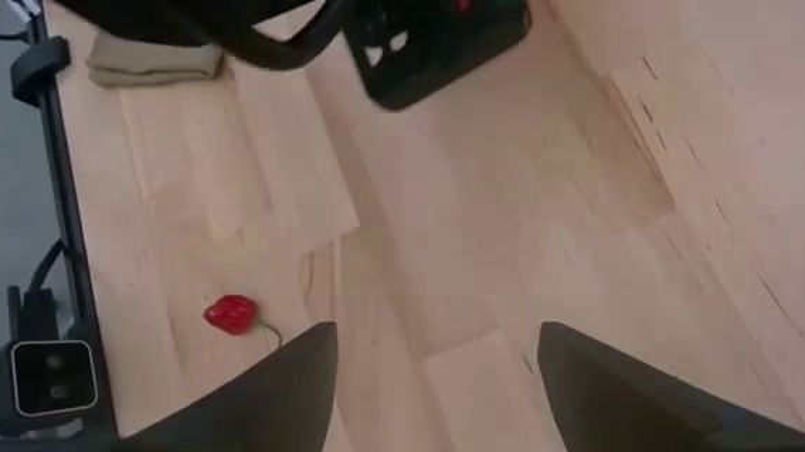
To center on the flat tan slab at [152, 58], the arm must translate left.
From the end effector fingertips to the green stem at [275, 332] it is 168 millimetres.
In the pointing direction, the distance still to close between the jaws and the flat tan slab at [152, 58] is 246 millimetres.
The gripper-frame vertical offset from the gripper line to the flat tan slab at [152, 58] comes out to 74 millimetres up.
